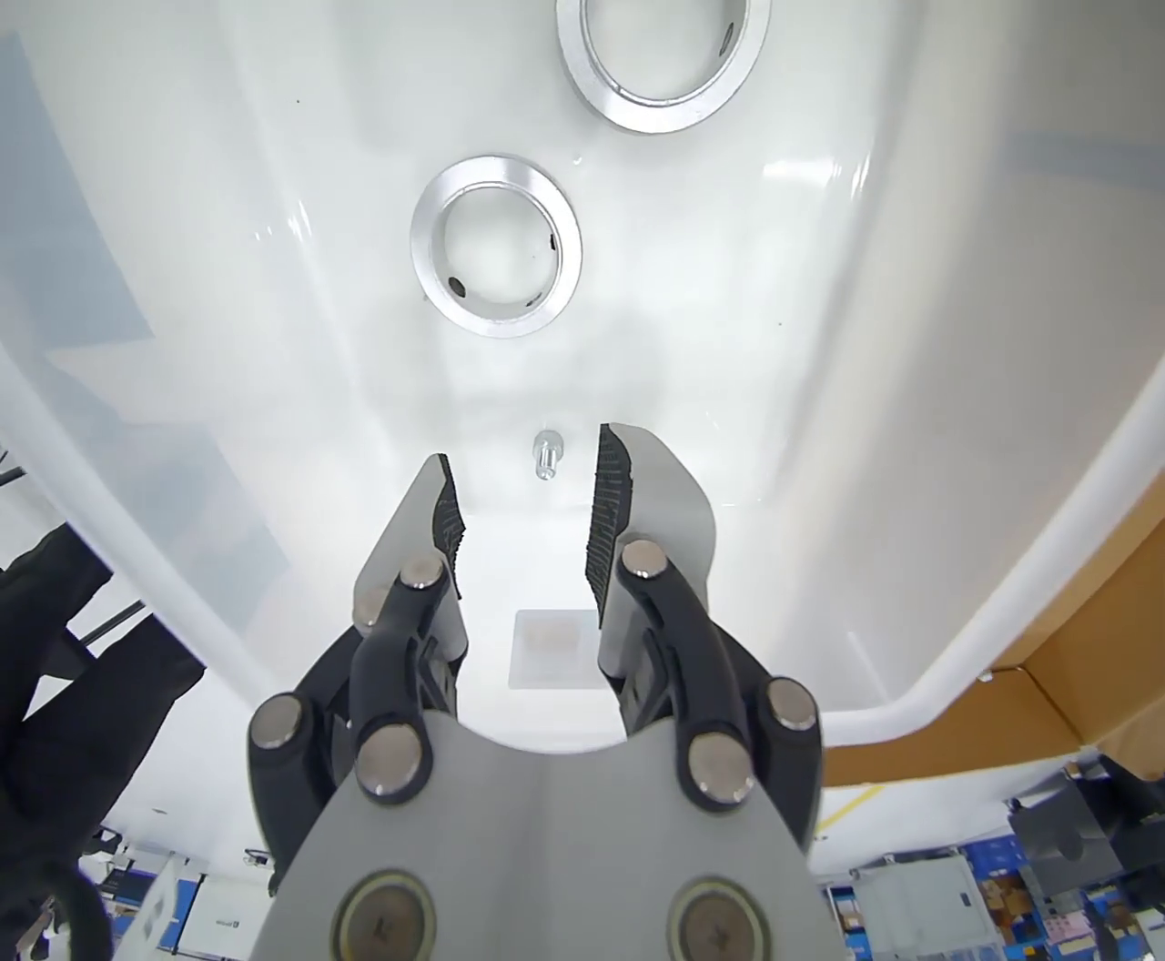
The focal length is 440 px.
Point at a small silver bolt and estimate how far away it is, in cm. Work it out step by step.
Location: (548, 445)
Edge pixels: (548, 429), (548, 480)
Size in pixels = 480 - 429 = 51 px
Actual size ~ 2.0 cm
Distance from the camera = focal length * actual size / size in pixels = 440 * 2.0 / 51 = 17.3 cm
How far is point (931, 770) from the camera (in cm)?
25.3
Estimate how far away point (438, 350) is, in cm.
15.9
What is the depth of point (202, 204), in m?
0.12
